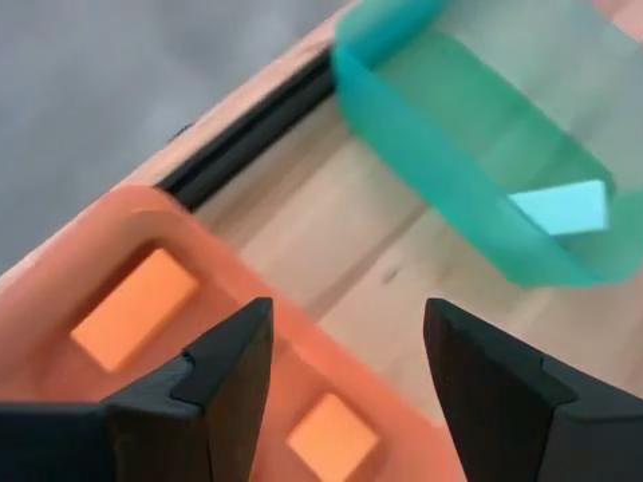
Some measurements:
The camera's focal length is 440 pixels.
The real width of the orange block at (130, 315) is roughly 3.0 centimetres.
In the real world, the longest dimension of the orange block at (130, 315) is about 6.0 centimetres.
The range from the camera to the orange block at (130, 315) is 21.8 centimetres.
